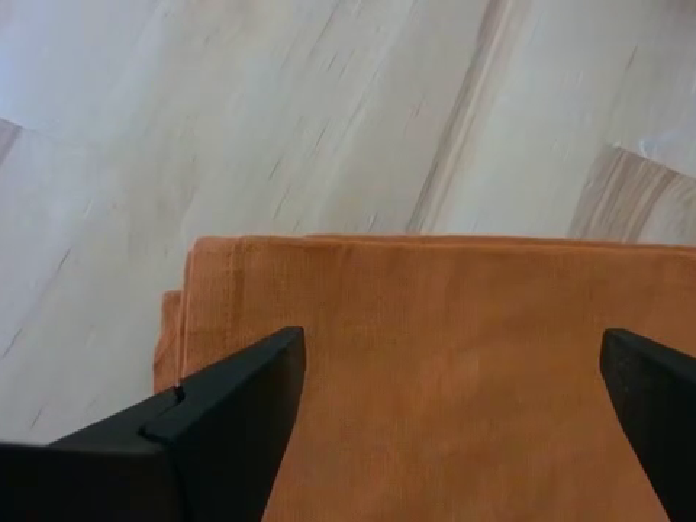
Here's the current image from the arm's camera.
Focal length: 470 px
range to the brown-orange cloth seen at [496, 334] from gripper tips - 2.2 inches
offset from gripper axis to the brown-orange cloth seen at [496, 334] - right 0.7 inches, down 0.9 inches
